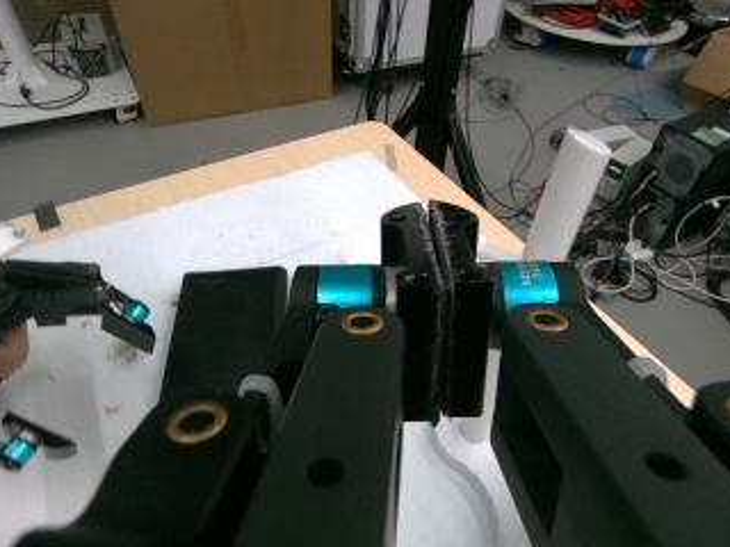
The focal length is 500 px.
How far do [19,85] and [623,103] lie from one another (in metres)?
2.53

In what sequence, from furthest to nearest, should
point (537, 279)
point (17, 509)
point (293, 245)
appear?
point (293, 245) → point (17, 509) → point (537, 279)

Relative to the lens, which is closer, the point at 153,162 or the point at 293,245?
the point at 293,245

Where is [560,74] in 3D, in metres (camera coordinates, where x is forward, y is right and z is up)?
(2.503, 1.006, 1.028)

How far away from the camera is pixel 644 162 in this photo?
1.47 metres

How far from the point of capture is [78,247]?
51.0 cm

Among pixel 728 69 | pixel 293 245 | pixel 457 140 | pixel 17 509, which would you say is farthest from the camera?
pixel 728 69

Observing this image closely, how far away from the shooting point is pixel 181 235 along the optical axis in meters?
0.53

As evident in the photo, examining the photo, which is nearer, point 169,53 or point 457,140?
point 457,140

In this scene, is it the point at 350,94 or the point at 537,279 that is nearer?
the point at 537,279

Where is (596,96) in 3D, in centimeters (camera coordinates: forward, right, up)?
(232.3, 111.2, 84.8)

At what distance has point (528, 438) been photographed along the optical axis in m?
0.08

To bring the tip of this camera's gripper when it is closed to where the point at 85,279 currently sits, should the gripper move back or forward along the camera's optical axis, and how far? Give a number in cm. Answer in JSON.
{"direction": "forward", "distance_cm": 23.2}

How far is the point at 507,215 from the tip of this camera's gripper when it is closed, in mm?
1665

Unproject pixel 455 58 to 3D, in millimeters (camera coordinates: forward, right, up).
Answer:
(1324, 244, 581)

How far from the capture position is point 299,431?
0.175ft

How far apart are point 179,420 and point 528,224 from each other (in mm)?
1706

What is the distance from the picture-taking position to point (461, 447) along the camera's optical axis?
1.167 feet

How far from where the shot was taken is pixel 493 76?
244.5 centimetres

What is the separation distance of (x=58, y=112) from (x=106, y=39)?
15.30 inches

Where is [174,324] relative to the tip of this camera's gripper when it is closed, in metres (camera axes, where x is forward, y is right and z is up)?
(0.309, -0.172, -0.037)

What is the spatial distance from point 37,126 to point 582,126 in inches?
86.07

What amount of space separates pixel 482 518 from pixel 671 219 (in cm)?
142.2

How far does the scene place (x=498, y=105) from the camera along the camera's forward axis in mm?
2239

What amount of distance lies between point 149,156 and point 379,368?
191.3 centimetres

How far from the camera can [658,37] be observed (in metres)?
2.49

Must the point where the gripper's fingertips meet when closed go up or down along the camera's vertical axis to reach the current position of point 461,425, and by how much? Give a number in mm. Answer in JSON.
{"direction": "down", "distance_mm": 105}
